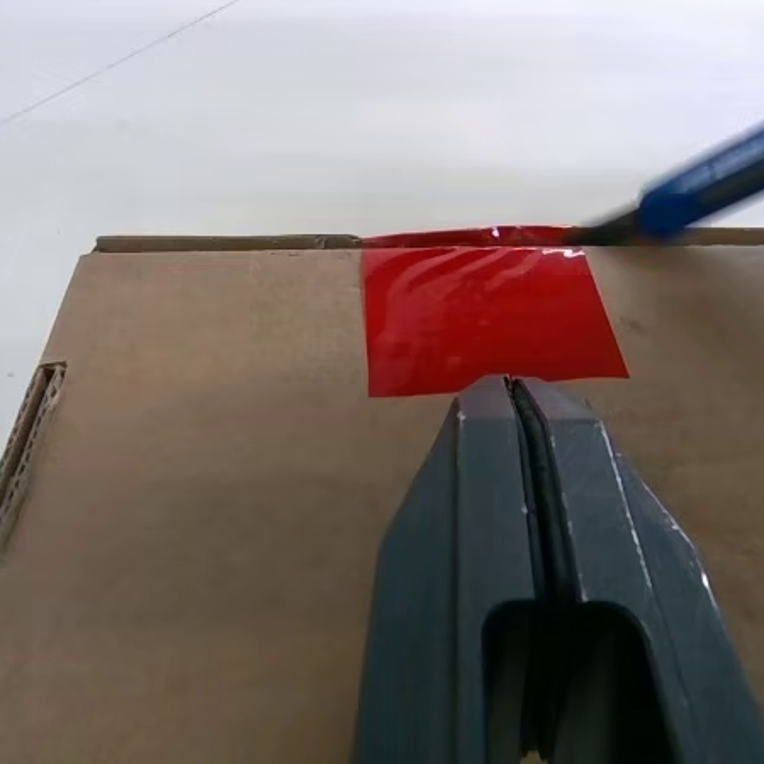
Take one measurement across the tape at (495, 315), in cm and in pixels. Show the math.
True size ≈ 4.6 cm
Edges: (365, 325), (604, 308)
Size in the image = √((604 − 365)² + (325 − 308)²) = 240 px
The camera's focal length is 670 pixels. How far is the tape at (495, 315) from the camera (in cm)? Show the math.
Distance from the camera = focal length × true size ÷ size in the image = 670 × 4.6 ÷ 240 = 12.8 cm
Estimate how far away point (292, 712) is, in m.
0.08
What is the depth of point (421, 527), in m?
0.07
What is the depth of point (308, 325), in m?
0.12
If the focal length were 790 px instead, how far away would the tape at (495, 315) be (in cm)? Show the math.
Distance from the camera = focal length × true size ÷ size in the image = 790 × 4.6 ÷ 240 = 15.1 cm
